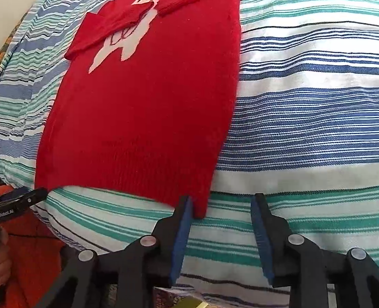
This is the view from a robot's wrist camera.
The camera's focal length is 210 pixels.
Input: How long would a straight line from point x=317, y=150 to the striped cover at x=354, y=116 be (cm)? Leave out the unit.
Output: 3.4
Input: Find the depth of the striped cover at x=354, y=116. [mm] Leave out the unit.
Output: 94
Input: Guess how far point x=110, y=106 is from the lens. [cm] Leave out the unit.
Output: 21.4
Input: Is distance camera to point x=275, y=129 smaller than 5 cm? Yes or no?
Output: no
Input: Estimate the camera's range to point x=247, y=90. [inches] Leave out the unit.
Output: 5.4
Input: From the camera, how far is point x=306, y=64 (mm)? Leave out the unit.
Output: 121
